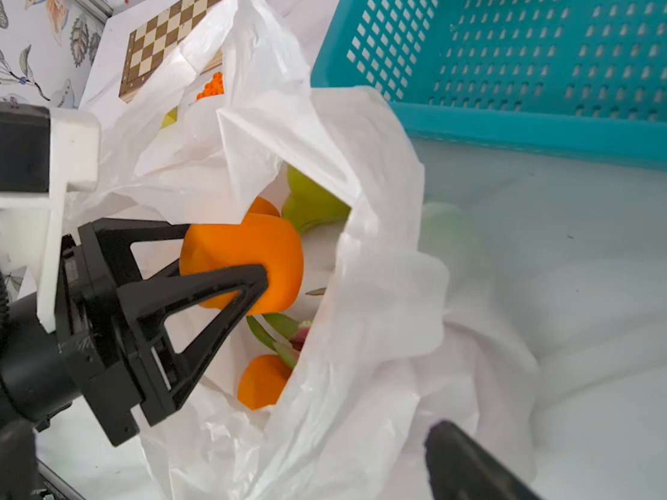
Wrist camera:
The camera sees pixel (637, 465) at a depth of twenty-eight centimetres.
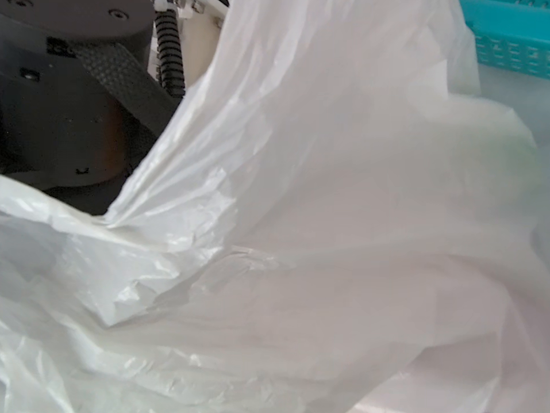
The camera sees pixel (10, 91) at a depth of twelve centimetres.
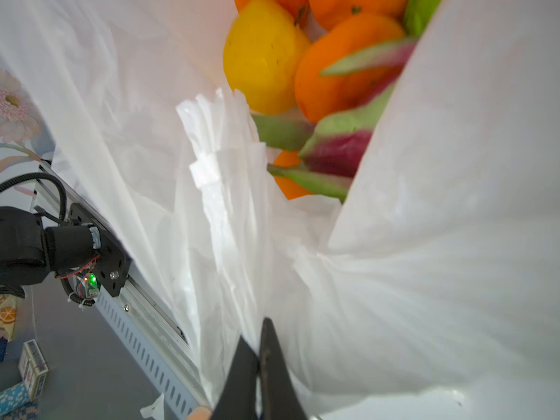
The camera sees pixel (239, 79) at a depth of eighteen centimetres.
